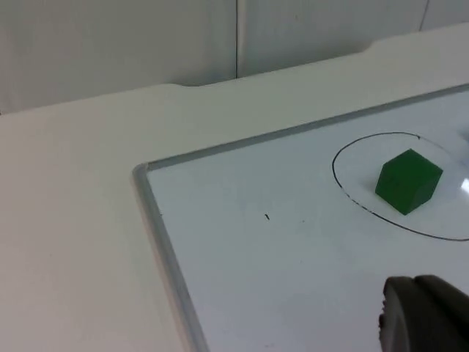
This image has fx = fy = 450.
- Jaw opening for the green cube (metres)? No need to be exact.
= 0.07
